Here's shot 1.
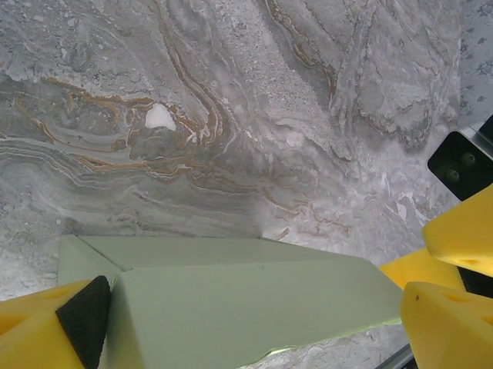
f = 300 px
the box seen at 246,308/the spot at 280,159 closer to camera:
box seen at 246,308
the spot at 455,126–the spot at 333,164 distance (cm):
37
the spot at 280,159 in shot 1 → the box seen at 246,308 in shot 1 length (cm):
19
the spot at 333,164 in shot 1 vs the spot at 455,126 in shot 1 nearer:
spot at 333,164 in shot 1
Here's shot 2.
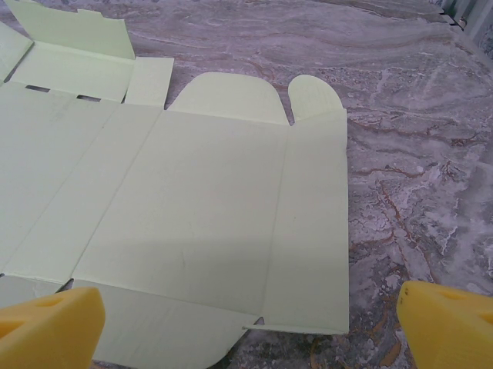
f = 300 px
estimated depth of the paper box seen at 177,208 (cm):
19
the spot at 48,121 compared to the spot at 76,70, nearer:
spot at 48,121
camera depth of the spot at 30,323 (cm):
7
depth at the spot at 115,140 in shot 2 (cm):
22
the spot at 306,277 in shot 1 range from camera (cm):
13
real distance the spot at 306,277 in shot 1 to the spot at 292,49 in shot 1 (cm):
23
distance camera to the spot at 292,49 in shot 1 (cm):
29
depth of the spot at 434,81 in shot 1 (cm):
49
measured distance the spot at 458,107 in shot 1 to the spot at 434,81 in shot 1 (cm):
12
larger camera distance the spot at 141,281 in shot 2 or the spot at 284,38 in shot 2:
spot at 284,38 in shot 2
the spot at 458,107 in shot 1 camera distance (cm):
56
